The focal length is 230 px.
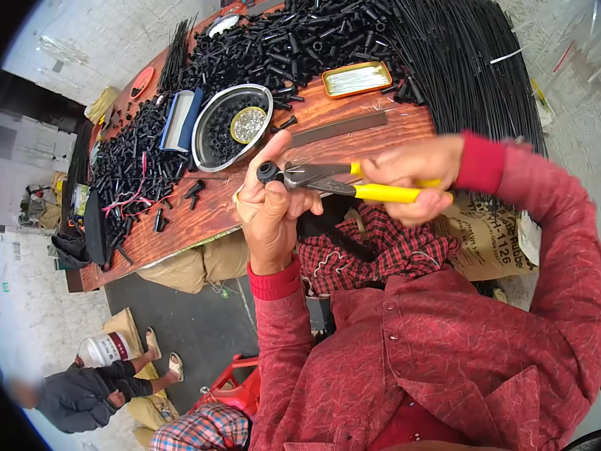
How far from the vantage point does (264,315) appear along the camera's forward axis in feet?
1.037

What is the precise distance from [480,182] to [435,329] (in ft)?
0.566

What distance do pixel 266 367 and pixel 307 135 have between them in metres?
0.434

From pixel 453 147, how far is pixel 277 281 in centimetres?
26.0

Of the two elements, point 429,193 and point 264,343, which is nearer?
point 429,193

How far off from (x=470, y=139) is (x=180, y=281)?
46.51 inches

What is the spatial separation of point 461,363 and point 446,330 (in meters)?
0.050

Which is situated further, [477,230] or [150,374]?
[150,374]

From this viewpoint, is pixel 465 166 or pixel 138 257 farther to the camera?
pixel 138 257

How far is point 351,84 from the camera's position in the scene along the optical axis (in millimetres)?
425

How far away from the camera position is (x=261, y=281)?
0.284 metres

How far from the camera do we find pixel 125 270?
0.673 metres

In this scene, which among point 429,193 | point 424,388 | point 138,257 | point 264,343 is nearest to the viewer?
point 424,388

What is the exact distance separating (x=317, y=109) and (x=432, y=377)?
50.1 centimetres

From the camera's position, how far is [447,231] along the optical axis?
817 mm

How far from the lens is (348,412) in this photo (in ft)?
0.521

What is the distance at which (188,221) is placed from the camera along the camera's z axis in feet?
1.778

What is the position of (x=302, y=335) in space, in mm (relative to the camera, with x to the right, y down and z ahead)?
(1, 180, 347)

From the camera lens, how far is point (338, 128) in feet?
1.436

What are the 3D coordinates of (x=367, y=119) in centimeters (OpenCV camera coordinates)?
(13.2, -21.5, 41.9)

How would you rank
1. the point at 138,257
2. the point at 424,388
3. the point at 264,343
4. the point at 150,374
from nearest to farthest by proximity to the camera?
the point at 424,388 → the point at 264,343 → the point at 138,257 → the point at 150,374

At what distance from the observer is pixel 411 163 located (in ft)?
0.608

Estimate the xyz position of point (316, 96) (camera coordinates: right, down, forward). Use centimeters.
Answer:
(3.0, -28.6, 45.8)
